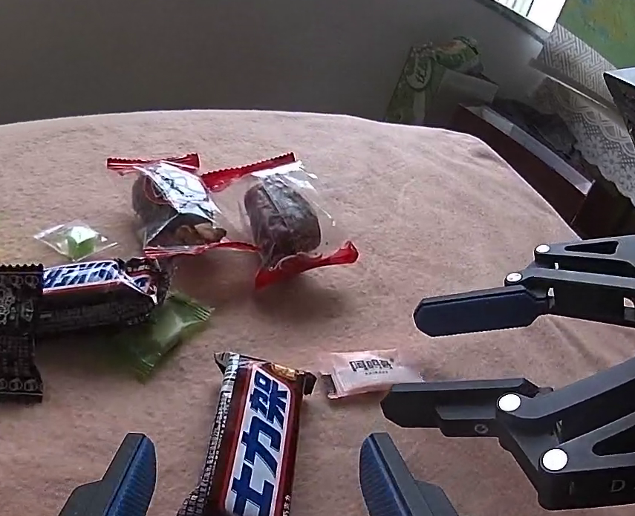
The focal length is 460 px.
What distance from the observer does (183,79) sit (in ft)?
2.418

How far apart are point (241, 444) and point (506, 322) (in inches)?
4.84

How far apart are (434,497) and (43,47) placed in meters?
0.758

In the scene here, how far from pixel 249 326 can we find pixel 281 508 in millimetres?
90

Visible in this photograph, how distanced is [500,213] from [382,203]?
128 mm

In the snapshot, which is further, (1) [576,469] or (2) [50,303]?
(2) [50,303]

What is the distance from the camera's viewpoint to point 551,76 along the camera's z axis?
1.117 meters

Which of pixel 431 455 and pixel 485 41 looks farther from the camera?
pixel 485 41

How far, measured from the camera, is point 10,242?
7.36 inches

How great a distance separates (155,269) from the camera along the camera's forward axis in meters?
0.179

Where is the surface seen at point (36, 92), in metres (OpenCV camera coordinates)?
(-0.439, -0.288, 0.605)

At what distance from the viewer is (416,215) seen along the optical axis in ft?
1.036

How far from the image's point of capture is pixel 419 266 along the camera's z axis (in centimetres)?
27.0

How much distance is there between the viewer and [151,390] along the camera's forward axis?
0.509 ft

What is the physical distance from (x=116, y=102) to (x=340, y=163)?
1.777ft

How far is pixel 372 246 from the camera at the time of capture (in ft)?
0.886

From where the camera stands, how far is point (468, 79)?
908mm

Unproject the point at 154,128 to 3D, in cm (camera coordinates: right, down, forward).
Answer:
(-11.2, -9.5, 30.2)

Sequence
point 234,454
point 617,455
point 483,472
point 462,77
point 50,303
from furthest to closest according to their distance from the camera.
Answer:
point 462,77 > point 483,472 > point 50,303 > point 234,454 > point 617,455

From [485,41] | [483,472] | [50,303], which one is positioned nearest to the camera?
[50,303]

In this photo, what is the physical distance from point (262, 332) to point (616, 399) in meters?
0.143

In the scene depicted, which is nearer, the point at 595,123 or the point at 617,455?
the point at 617,455

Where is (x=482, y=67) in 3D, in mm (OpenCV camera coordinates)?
(394, -454, 965)
